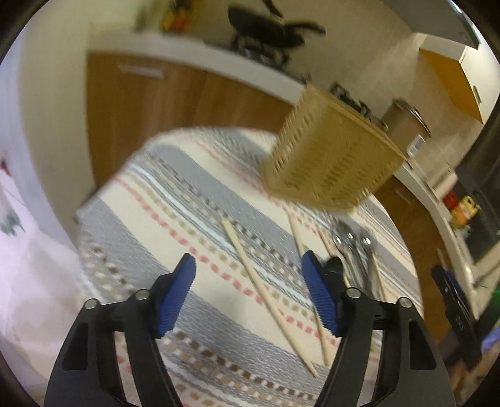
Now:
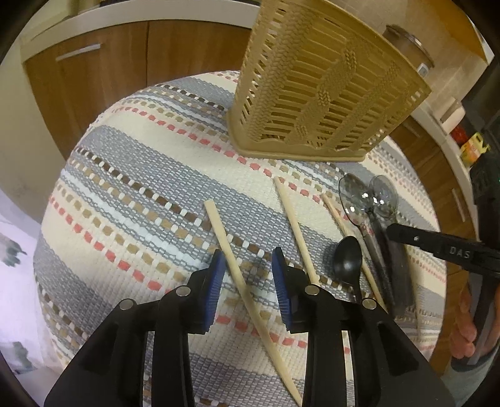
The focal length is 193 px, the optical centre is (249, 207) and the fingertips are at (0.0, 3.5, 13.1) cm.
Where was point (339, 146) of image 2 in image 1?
[334, 199]
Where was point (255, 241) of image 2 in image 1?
[273, 247]
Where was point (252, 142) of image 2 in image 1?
[278, 186]
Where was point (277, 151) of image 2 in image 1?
[292, 196]
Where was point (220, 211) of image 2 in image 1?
[252, 224]
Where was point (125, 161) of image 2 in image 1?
[190, 176]
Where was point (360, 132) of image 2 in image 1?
[349, 190]
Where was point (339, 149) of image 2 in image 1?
[333, 201]
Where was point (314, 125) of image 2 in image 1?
[319, 182]
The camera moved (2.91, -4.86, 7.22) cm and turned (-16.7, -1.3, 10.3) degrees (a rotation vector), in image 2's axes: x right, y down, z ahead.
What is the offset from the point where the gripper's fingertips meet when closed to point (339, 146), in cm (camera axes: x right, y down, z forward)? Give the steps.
Match in image 1: (334, 199)
Lens distortion: too large to triangulate
Estimated depth ≈ 18.4 cm
Right of the camera ≈ 9.6 cm
Down from the camera ≈ -6.4 cm
From the fingertips = (right, down, depth) - fingertips = (9.6, -6.4, 18.4) - (0.0, 3.5, 13.1) = (9.6, -9.9, 5.3) cm
Between the fingers? no
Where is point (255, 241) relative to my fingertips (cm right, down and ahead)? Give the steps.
Match in image 1: (273, 247)
Lens distortion: small
With the camera's turn undone = (273, 247) rotated by (16.7, 1.3, -10.3) degrees = (279, 185)
Disparity in y = 185 - 241 = -56 px
Pixels from centre = 185 - 207 = -22 px
Depth = (focal length · move down - pixels from centre · move ahead) / disparity = (193 · (-4.86) - (-22) · 7.22) / (-56) = (-937.98 - (-158.84)) / (-56) = -779.14 / (-56) = 13.9 cm
Right of the camera = (x - centre x) · depth / focal length = (255 - 249) · 13.9 / 193 = 0.4 cm
Down from the camera = (y - centre y) · depth / focal length = (241 - 207) · 13.9 / 193 = 2.4 cm
From the fingertips = (right, down, depth) - fingertips = (0.4, 2.4, 13.9) - (0.0, 3.5, 13.1) = (0.4, -1.1, 0.8) cm
Between the fingers? maybe
